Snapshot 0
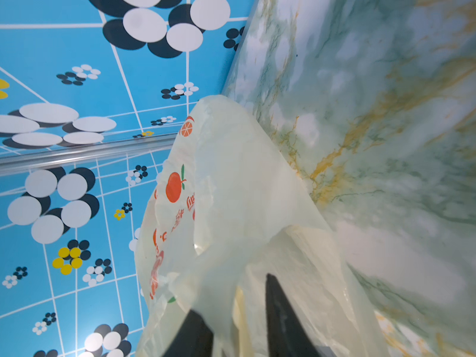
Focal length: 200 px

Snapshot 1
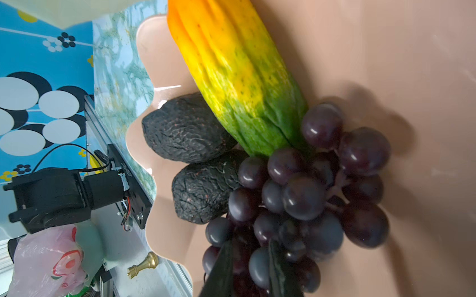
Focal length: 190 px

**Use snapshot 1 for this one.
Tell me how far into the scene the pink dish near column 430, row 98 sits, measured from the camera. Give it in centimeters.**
6.0 cm

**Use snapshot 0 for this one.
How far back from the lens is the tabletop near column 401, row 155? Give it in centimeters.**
11.0 cm

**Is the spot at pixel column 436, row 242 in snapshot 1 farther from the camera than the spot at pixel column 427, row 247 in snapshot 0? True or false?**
false

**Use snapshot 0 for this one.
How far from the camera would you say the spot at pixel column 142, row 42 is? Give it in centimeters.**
29.7 cm

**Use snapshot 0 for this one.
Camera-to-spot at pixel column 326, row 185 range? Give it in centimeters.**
17.3 cm

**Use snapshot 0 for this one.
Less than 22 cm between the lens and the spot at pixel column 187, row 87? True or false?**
false

